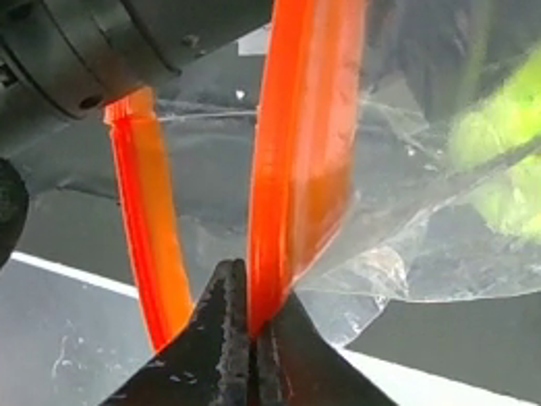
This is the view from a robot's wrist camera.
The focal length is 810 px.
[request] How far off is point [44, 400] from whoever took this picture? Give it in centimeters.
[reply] 64.4 centimeters.
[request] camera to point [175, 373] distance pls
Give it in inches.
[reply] 3.7 inches.
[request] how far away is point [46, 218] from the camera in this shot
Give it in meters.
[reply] 0.559 meters.
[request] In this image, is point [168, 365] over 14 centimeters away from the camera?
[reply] No.
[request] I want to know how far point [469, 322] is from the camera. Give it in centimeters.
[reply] 39.1 centimeters.
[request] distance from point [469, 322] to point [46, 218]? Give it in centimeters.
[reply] 30.4 centimeters.
